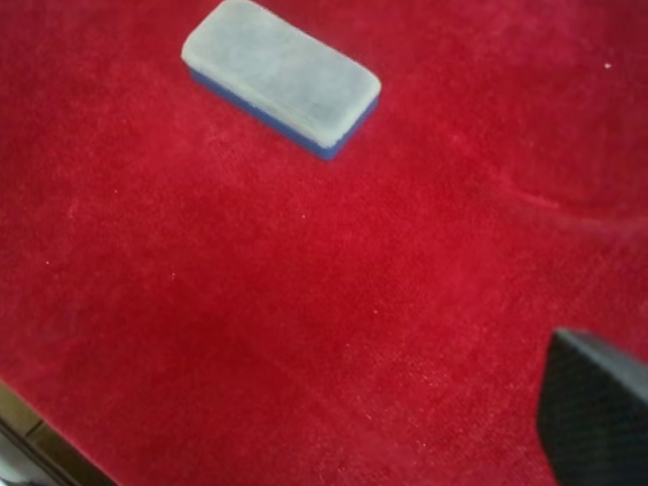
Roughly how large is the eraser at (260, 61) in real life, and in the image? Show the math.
True span ≈ 11.6 cm
Opposite edges: (201, 25), (361, 123)
Span in the image = √((361 - 201)² + (123 - 25)²) = 188 px
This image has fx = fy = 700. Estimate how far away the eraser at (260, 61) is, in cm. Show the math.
Distance = focal length · true span / span in the image = 700 · 11.6 / 188 = 43.2 cm
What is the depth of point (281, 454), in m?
0.33
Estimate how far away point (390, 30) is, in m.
0.44
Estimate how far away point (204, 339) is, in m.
0.36
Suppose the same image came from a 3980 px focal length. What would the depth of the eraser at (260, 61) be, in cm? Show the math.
Distance = focal length · true span / span in the image = 3980 · 11.6 / 188 = 245.6 cm
